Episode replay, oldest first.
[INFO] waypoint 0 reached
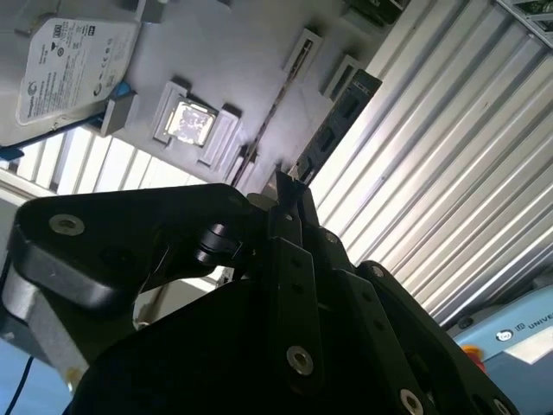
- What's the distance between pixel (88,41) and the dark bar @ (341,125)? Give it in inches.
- Around 7 inches.
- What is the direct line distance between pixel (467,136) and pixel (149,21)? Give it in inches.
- About 11 inches apart.
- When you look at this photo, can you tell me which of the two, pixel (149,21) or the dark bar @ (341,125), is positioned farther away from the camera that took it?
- I'd go with pixel (149,21).
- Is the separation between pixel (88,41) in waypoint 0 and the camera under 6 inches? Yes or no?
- no
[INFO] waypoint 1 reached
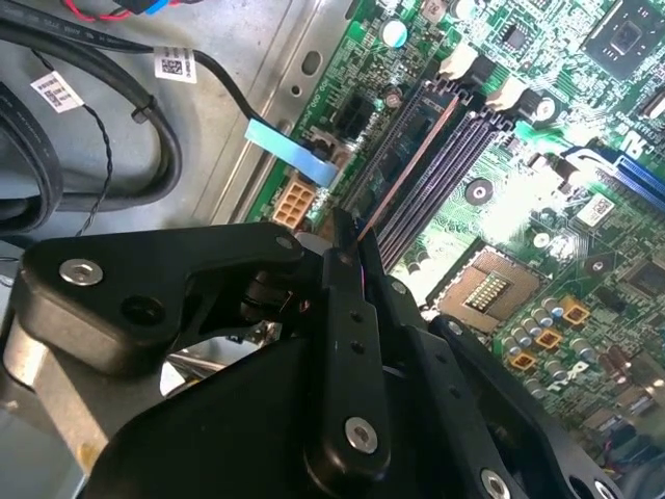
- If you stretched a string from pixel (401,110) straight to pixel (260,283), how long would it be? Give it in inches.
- Straight line: 3 inches.
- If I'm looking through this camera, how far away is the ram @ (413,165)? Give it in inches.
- It's 6 inches away.
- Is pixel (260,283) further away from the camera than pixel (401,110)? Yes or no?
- no
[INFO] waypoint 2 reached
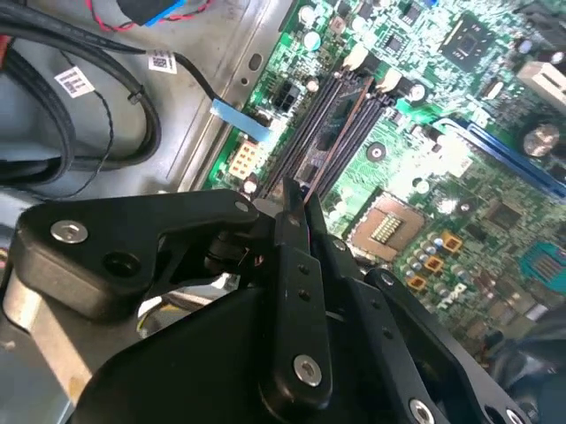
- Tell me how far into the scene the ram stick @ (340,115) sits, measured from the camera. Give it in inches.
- About 8 inches.
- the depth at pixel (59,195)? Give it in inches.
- Approximately 9 inches.
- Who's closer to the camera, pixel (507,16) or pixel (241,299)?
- Pretty sure it's pixel (241,299).
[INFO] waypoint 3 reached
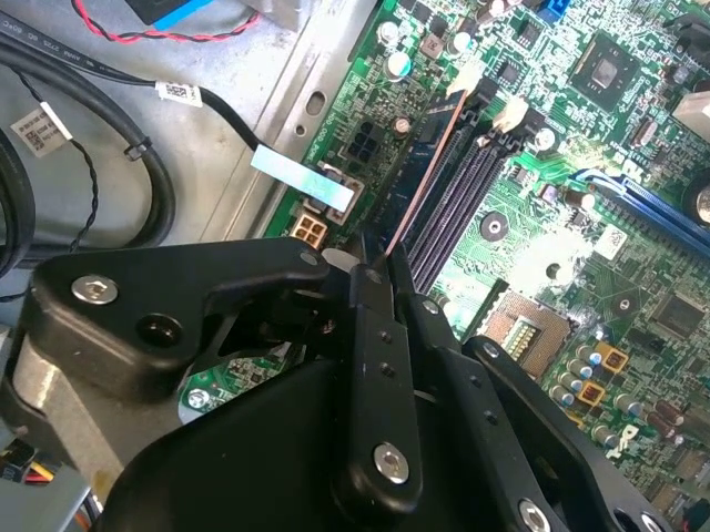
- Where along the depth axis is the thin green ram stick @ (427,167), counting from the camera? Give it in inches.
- Roughly 6 inches.
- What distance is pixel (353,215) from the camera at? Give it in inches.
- 7 inches, roughly.
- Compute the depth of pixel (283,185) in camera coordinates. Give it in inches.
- The camera is 7 inches from pixel (283,185).
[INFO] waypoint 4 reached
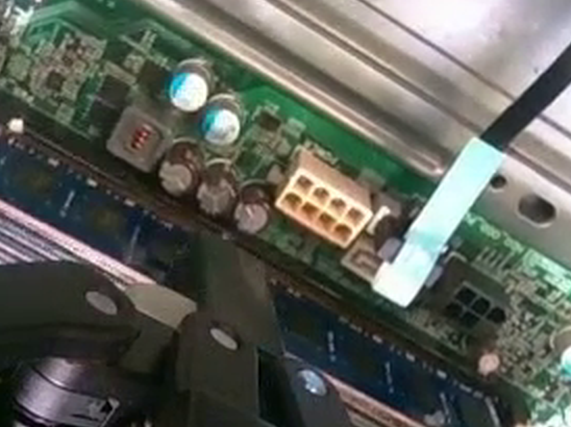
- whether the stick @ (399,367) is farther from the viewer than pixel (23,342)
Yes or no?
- yes
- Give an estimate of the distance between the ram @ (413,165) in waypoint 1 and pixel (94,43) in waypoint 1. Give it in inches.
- Around 5 inches, point to point.
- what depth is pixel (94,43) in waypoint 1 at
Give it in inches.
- It's roughly 5 inches from the lens.
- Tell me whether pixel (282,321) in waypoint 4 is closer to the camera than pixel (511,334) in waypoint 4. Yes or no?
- yes
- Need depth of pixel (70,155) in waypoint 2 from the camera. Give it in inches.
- I'd say 7 inches.
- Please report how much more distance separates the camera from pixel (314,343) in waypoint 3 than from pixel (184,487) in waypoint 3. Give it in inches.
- Around 2 inches, I think.
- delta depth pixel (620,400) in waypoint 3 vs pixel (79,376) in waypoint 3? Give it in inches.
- 6 inches, approximately.
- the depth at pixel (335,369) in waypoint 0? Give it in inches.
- I'd estimate 3 inches.
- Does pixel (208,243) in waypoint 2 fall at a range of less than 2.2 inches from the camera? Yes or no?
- no
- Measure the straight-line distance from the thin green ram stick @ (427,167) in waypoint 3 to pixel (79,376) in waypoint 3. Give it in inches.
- Roughly 5 inches in a straight line.
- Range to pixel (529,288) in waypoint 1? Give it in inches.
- Estimated at 8 inches.
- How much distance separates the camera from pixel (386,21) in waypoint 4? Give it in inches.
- About 7 inches from the camera.
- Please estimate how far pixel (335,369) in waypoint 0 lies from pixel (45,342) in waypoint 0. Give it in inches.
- Looks like 2 inches.
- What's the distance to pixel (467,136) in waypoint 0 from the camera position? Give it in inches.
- Maybe 12 inches.
